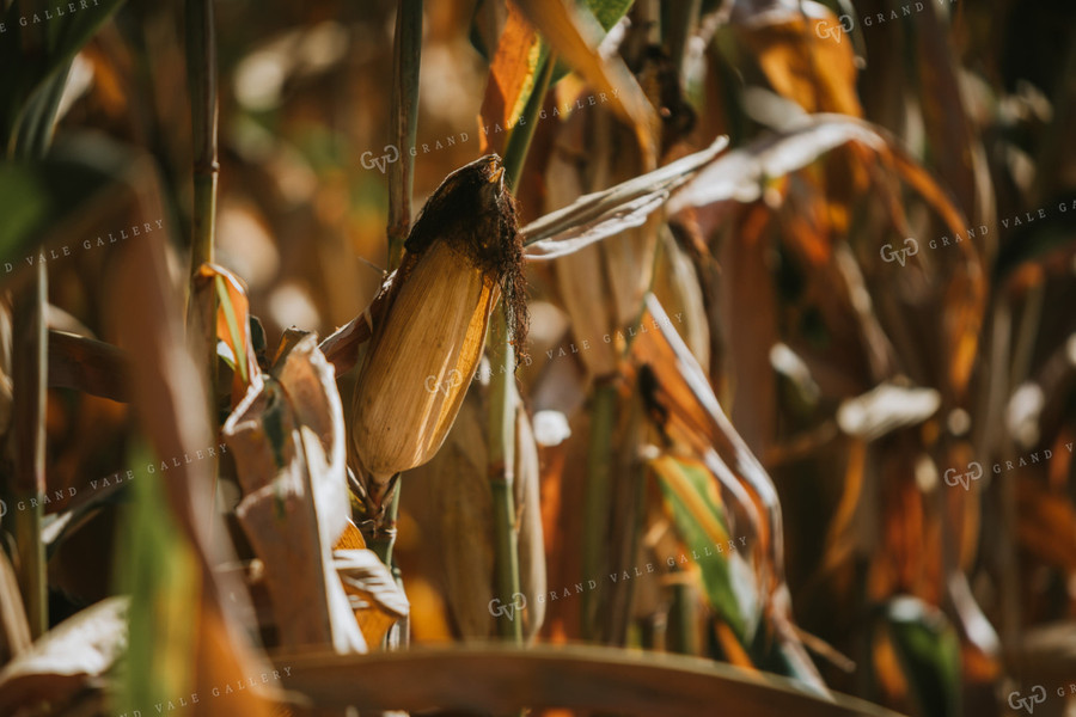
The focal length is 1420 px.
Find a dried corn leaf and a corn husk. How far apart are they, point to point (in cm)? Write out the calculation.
Dried corn leaf: pixel (298, 495), depth ≈ 81.5 cm
Corn husk: pixel (436, 323), depth ≈ 91.6 cm
Gap in the image plane ≈ 12.5 cm
Depth gap = 91.6 − 81.5 = 10.1 cm
Total distance = √(gap in the image plane² + depth gap²) = √(12.5² + 10.1²) = 16.1 cm
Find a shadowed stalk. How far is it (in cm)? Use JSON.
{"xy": [506, 397], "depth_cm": 103.7}
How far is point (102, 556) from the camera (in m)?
1.327
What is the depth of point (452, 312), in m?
0.919
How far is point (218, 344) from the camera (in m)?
0.957
